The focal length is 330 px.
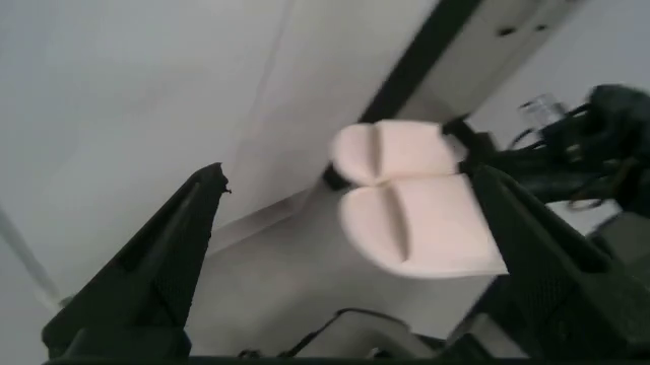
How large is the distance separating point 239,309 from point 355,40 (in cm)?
58.5

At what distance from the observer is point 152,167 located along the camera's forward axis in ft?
1.048

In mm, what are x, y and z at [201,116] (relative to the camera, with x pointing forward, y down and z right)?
(318, -67, -115)

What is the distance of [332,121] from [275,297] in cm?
44.9

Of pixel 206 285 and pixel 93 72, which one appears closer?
pixel 93 72

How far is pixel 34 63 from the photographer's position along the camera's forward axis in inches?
7.69

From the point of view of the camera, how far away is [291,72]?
0.369m

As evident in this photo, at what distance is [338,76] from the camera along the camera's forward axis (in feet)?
1.438

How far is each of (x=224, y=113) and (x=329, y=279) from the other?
1.939 feet

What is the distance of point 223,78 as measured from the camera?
1.005 feet

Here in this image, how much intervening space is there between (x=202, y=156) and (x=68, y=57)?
0.162 meters

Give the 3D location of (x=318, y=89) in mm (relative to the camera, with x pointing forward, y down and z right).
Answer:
(427, -124, -4)

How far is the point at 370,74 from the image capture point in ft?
1.612

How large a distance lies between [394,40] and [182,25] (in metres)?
0.321

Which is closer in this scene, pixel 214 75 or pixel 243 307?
pixel 214 75

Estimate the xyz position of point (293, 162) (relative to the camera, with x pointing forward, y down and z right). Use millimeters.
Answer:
(515, -37, -44)

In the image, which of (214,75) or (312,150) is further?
(312,150)

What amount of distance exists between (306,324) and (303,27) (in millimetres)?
624

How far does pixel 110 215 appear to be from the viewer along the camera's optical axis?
32.1 cm

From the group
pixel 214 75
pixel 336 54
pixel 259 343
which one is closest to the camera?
pixel 214 75

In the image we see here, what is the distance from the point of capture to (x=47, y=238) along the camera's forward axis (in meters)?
0.288

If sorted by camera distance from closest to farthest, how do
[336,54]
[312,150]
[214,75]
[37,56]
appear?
[37,56], [214,75], [336,54], [312,150]

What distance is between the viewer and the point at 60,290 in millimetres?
345
